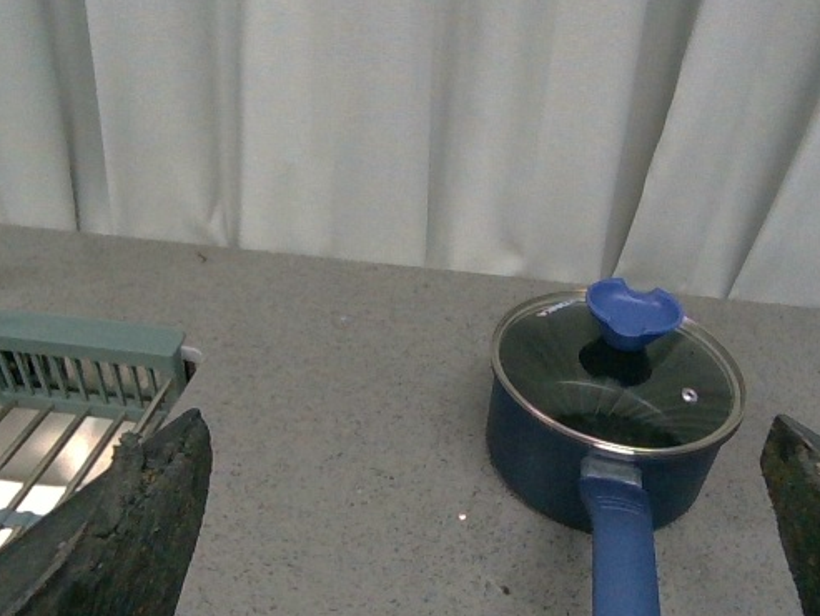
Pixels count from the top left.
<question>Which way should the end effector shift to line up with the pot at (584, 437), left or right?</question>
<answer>I'd say right.</answer>
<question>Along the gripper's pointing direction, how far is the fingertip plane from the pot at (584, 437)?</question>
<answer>Roughly 8.8 in ahead of the tips.</answer>
